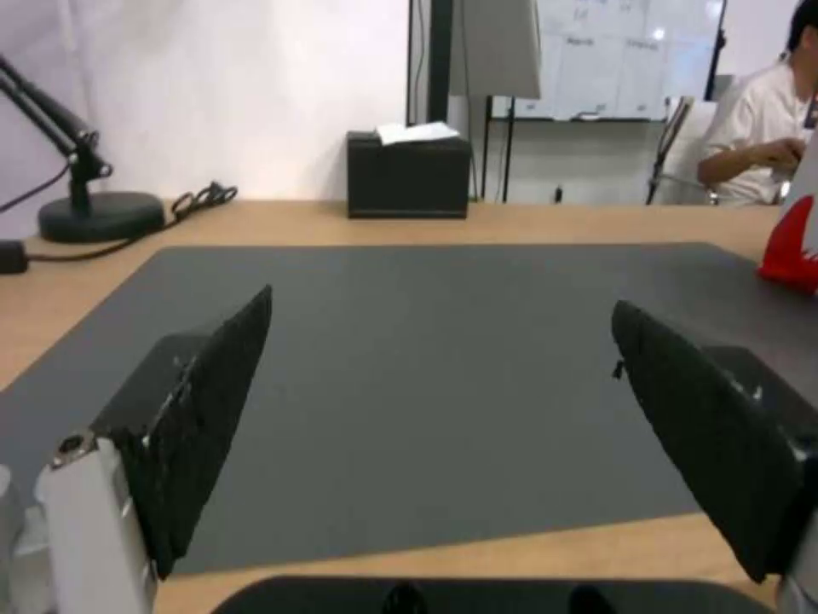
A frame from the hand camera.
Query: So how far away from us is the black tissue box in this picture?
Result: About 0.641 metres
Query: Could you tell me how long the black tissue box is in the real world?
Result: About 0.196 metres
